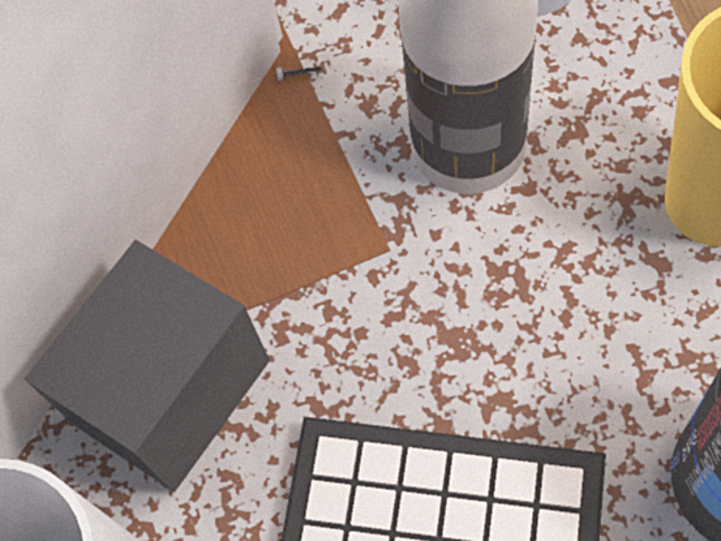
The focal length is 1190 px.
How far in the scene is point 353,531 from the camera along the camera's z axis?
19.20 inches

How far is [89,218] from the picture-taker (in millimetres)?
496

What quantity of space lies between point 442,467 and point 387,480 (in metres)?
0.023

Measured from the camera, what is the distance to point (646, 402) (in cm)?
51.3

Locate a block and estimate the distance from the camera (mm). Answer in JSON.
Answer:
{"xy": [153, 364], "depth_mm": 468}

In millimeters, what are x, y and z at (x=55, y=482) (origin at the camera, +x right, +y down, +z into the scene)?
(-104, 73, 410)

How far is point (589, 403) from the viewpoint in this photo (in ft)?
1.690

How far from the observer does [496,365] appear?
0.526m

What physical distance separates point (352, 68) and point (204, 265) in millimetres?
127

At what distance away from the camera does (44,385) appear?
46.8 centimetres

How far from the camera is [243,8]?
544 millimetres

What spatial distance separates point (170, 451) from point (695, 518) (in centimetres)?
21.5

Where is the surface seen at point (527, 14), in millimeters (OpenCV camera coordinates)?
(65, -100, 462)

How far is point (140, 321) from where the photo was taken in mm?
476
